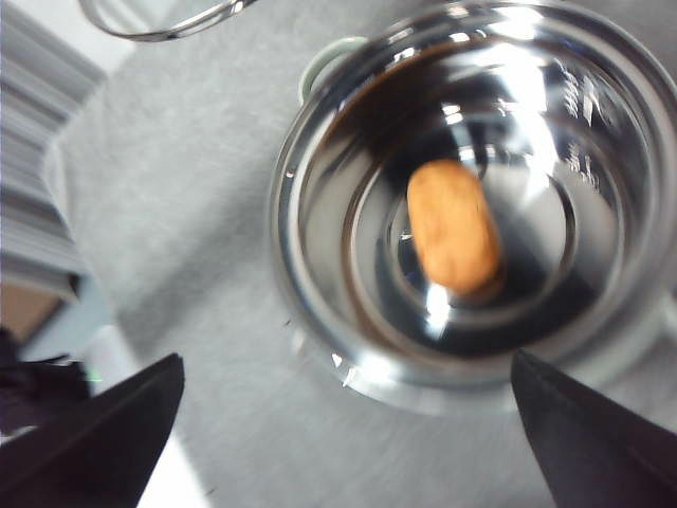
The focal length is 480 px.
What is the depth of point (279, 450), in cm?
40.5
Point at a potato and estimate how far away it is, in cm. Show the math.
Location: (454, 224)
Edge pixels: (430, 162), (473, 293)
Apparent size = sqrt((473 - 430)^2 + (293 - 162)^2) = 138 px
Real size ≈ 9.3 cm
Depth = focal length * real size / apparent size = 480 * 9.3 / 138 = 32.3 cm
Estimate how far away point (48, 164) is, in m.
0.673
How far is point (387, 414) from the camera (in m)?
0.377
